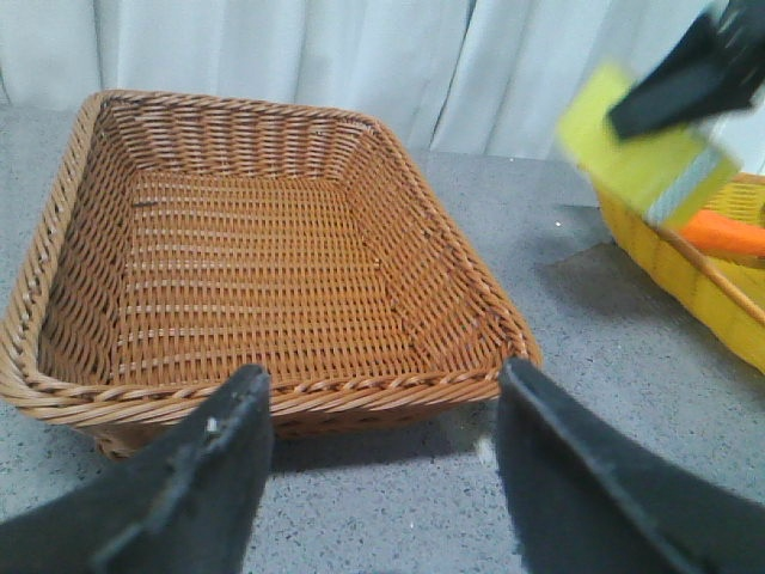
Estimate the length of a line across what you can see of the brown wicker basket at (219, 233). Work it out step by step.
True size ≈ 23.9 cm
Opposite edges: (20, 273), (489, 273)
Size in pixels = 489 - 20 = 469 px
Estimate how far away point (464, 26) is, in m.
0.615
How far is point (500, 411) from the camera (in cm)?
11.2
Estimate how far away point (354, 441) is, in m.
0.310
